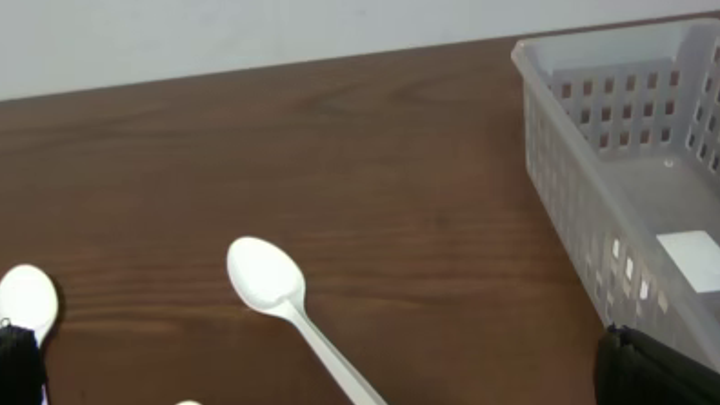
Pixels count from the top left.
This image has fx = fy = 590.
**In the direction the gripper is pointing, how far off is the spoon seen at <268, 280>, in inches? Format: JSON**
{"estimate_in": 7.7}

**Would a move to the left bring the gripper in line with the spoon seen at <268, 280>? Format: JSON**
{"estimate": true}

